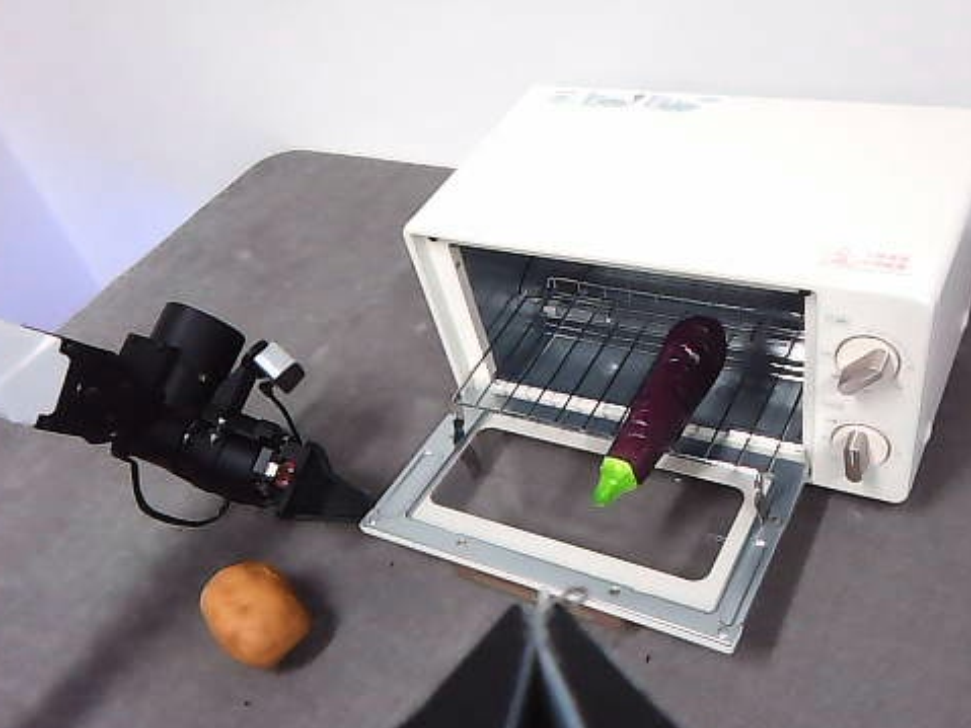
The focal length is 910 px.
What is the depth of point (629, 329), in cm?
79.2
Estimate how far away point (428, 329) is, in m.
0.891
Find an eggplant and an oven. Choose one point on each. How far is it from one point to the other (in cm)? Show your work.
Eggplant: pixel (661, 402), depth: about 61.5 cm
Oven: pixel (726, 228), depth: about 57.7 cm
Gap in the image plane: about 11.4 cm
Depth gap = 61.5 - 57.7 = 3.8 cm
Total distance = sqrt(gap in the image plane^2 + depth gap^2) = sqrt(11.4^2 + 3.8^2) = 12.0 cm
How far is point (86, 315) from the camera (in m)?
1.014
